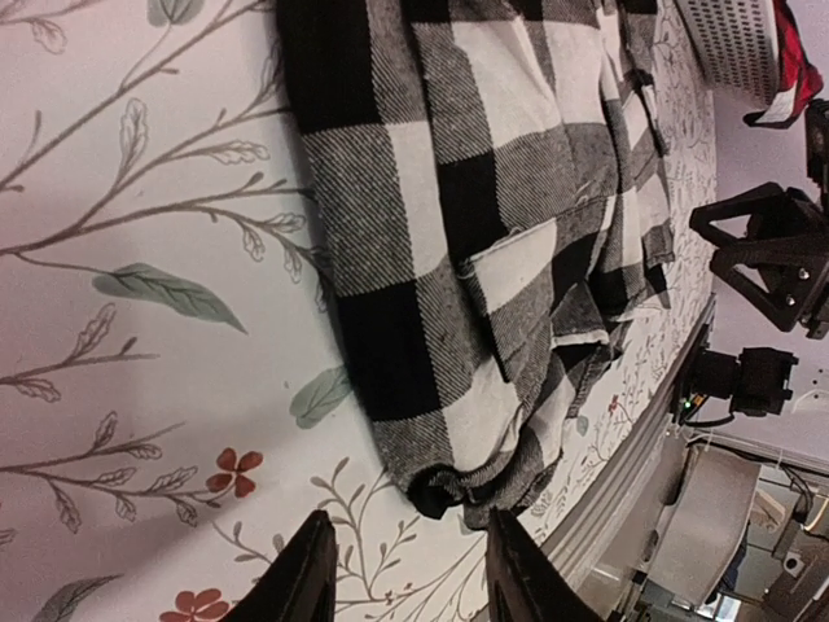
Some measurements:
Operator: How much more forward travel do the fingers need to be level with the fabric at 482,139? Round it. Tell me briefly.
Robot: Around 6 cm to go.
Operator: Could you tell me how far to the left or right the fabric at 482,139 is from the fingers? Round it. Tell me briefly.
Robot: 2 cm right, roughly.
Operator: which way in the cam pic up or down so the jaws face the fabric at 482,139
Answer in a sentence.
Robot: I'd say up.
